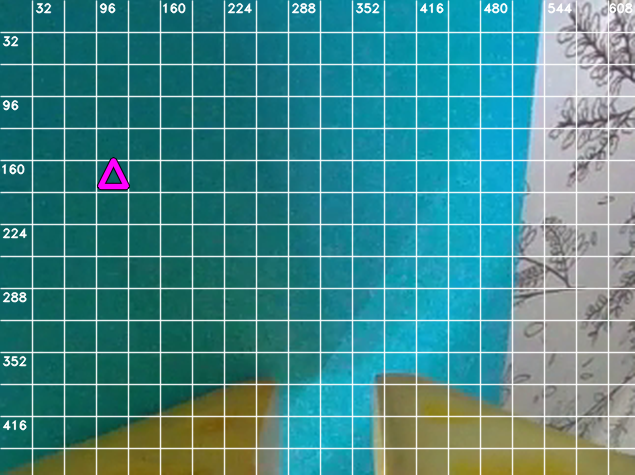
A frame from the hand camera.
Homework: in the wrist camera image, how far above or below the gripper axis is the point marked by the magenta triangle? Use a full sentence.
In the gripper frame, the vertical correction needed to align with the point marked by the magenta triangle is 1.5 inches up.
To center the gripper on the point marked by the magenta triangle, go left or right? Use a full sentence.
The side of the gripper that the point marked by the magenta triangle is on is the left.
